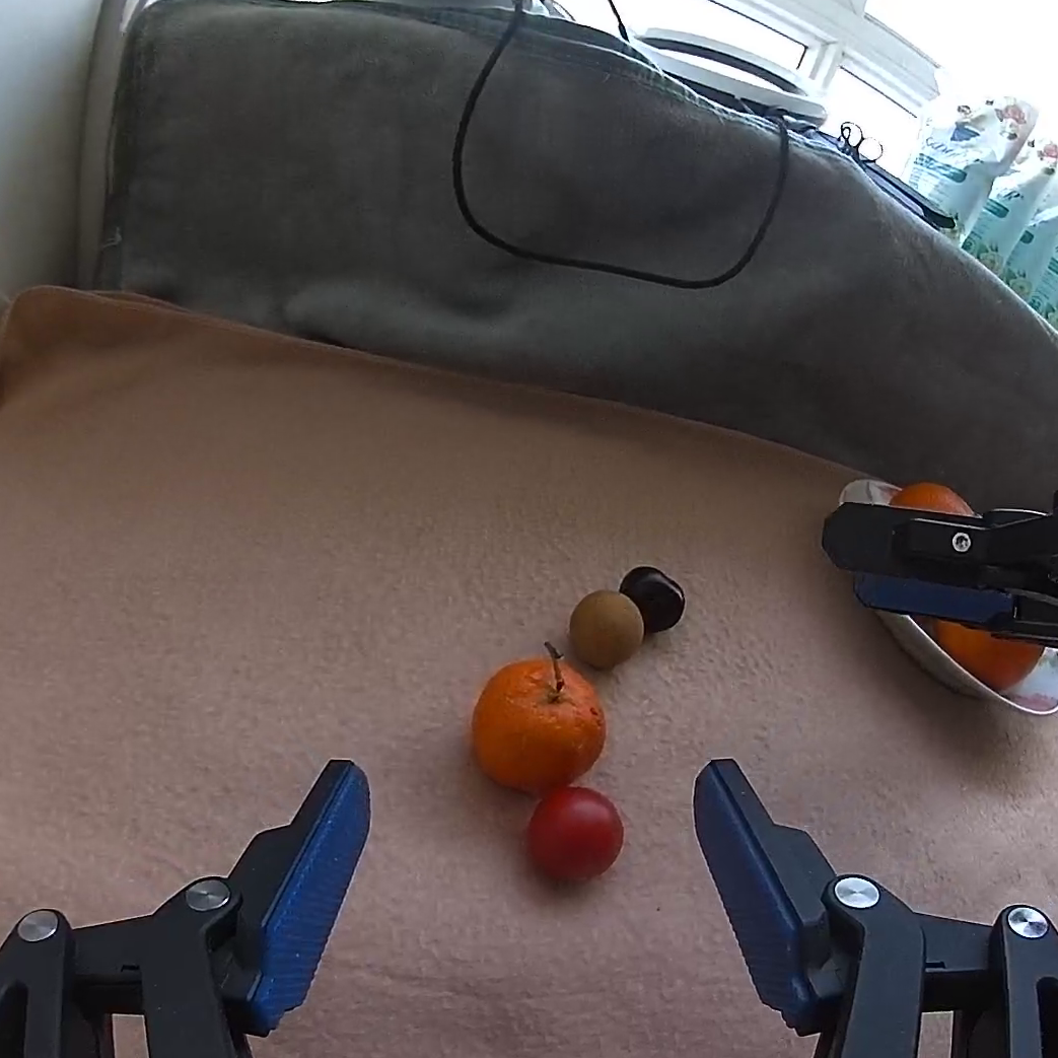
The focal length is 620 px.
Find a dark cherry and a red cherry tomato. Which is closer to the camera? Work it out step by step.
Dark cherry: pixel (653, 597), depth ≈ 22.1 cm
Red cherry tomato: pixel (574, 832), depth ≈ 14.7 cm
Depths: 14.7 < 22.1
Closer to the camera: red cherry tomato
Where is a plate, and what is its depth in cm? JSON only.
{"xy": [930, 645], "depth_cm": 23.6}
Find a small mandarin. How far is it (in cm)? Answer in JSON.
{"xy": [538, 732], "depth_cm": 15.8}
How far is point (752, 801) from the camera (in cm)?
9.8
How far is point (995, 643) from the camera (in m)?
0.230
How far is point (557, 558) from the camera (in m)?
0.245
